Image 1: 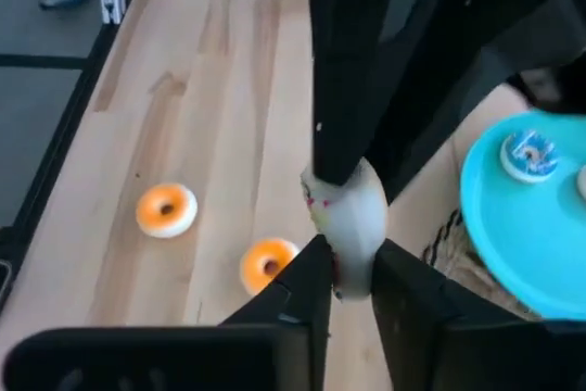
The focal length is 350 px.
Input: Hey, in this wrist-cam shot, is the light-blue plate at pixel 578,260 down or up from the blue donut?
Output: Down.
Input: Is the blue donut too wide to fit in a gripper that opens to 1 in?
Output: Yes.
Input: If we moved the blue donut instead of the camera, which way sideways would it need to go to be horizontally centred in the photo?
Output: Left.
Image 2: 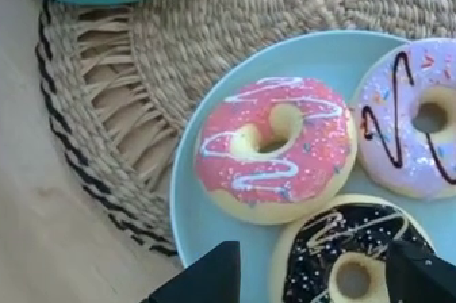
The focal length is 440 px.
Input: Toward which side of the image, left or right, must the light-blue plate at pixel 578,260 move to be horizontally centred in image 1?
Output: Left.
